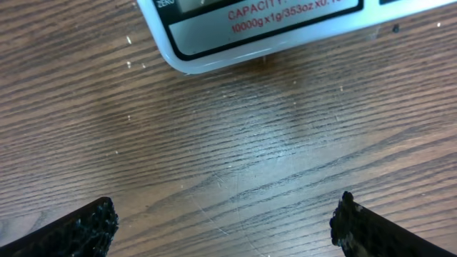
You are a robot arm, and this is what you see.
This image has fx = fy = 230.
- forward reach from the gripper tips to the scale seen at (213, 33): 0.8 inches.
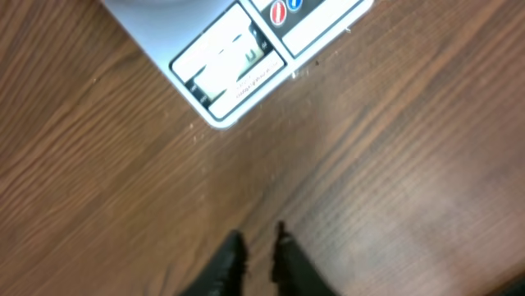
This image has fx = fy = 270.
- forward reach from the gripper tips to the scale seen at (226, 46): 5.2 inches.
